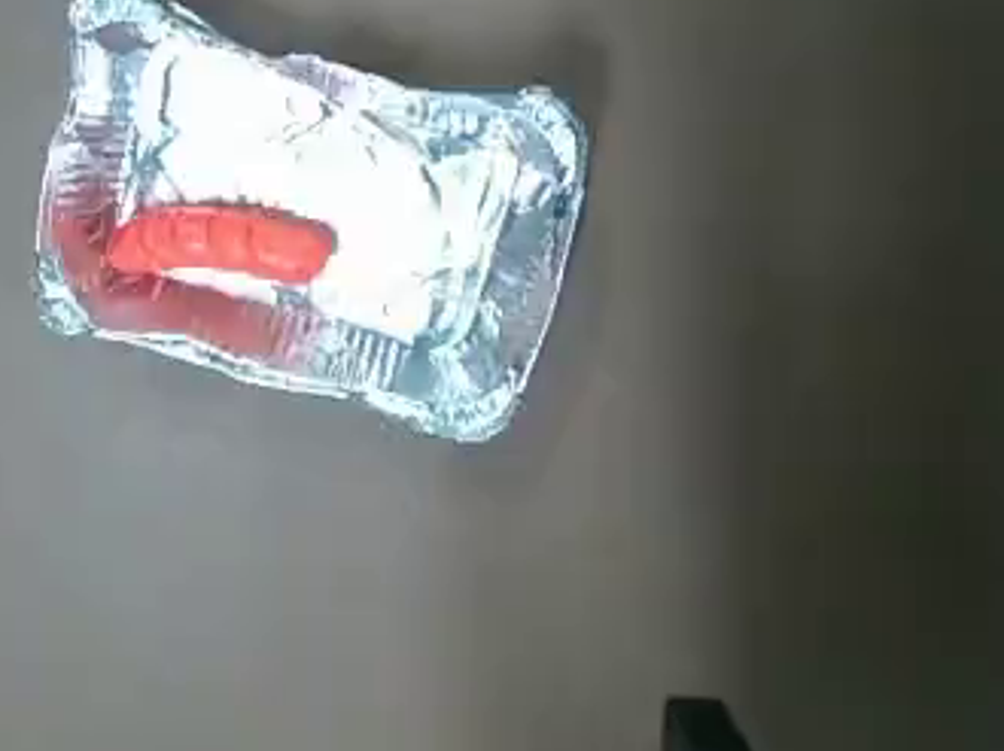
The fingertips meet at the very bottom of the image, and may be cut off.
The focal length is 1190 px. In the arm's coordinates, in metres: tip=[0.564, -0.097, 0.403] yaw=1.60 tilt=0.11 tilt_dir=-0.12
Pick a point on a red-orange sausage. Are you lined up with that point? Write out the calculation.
Red-orange sausage: at (193, 244)
Going straight down, the gripper lands at: (394, 248)
Gap right in the image ≈ -0.091 m
Gap up in the image ≈ 0.003 m
Image right, in the arm's axes = (cos(yaw), sin(yaw)) = (cos(1.60), sin(1.60)) = (-0.029, 1.000)
Image up, in the arm's axes = (-sin(yaw), cos(yaw)) = (-1.000, -0.029)
Move = gap right × image right + gap up × image up = -0.091 × (-0.029, 1.000) + 0.003 × (-1.000, -0.029) = (0.000, -0.091) m
Target = tip + move = (0.564, -0.097) + (0.000, -0.091) = (0.564, -0.188) m
Length of the move = √(0.000² + (-0.091)²) = 0.091 m
Lined up (within 0.02 m)? 0.091 ≥ 0.02, so no
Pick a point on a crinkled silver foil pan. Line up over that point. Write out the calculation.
Crinkled silver foil pan: at (442, 211)
Going straight down, the gripper lands at: (394, 248)
Gap right in the image ≈ 0.022 m
Gap up in the image ≈ 0.017 m
Image right, in the arm's axes = (cos(yaw), sin(yaw)) = (cos(1.60), sin(1.60)) = (-0.029, 1.000)
Image up, in the arm's axes = (-sin(yaw), cos(yaw)) = (-1.000, -0.029)
Move = gap right × image right + gap up × image up = 0.022 × (-0.029, 1.000) + 0.017 × (-1.000, -0.029) = (-0.018, 0.022) m
Target = tip + move = (0.564, -0.097) + (-0.018, 0.022) = (0.546, -0.075) m
Length of the move = √((-0.018)² + 0.022²) = 0.028 m
Lined up already (within 0.02 m)? 0.028 ≥ 0.02, so no
